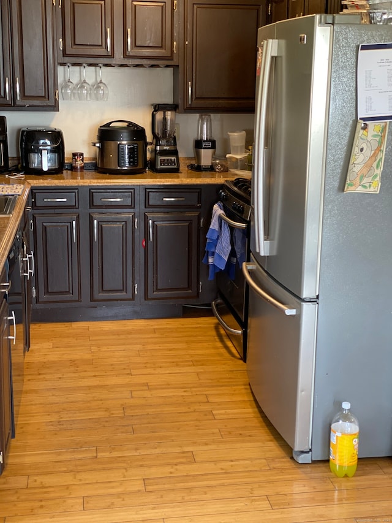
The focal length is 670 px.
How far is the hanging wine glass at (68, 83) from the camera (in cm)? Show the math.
Opposite edges: (68, 64), (68, 100)
True size ~ 24.6 cm
Size in the image = 100 - 64 = 36 px
Distance from the camera = focal length * true size / size in the image = 670 * 24.6 / 36 = 457.8 cm
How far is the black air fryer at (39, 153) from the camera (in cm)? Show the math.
Opposite edges: (42, 127), (42, 174)
True size ~ 30.5 cm
Size in the image = 174 - 127 = 47 px
Distance from the camera = focal length * true size / size in the image = 670 * 30.5 / 47 = 434.8 cm
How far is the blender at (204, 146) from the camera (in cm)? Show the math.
Opposite edges: (205, 114), (204, 171)
True size ~ 38.6 cm
Size in the image = sqrt((205 - 204)**2 + (171 - 114)**2) = 57 px
Distance from the camera = focal length * true size / size in the image = 670 * 38.6 / 57 = 453.7 cm
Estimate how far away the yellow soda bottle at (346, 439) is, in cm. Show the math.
Opposite edges: (345, 401), (342, 477)
True size ~ 29.9 cm
Size in the image = sqrt((345 - 342)**2 + (477 - 401)**2) = 76 px
Distance from the camera = focal length * true size / size in the image = 670 * 29.9 / 76 = 263.6 cm
